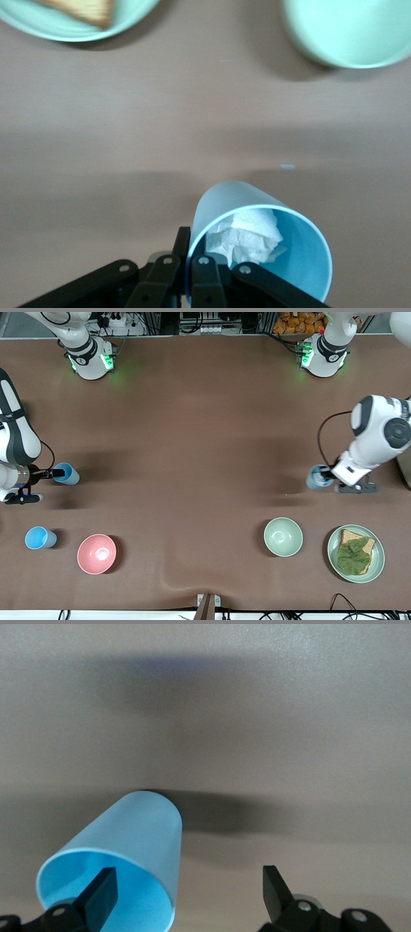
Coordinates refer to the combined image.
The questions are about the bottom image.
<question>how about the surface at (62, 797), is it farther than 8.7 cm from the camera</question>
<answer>Yes</answer>
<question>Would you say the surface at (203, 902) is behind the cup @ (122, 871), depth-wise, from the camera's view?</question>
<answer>Yes</answer>
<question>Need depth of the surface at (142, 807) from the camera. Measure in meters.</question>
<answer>Its depth is about 0.175 m.</answer>
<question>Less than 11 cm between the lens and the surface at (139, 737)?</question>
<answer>No</answer>
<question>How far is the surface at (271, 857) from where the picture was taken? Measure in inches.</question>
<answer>Close to 8.6 in.</answer>
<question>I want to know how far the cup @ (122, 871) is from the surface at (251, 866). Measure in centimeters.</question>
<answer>The distance is about 11.0 cm.</answer>
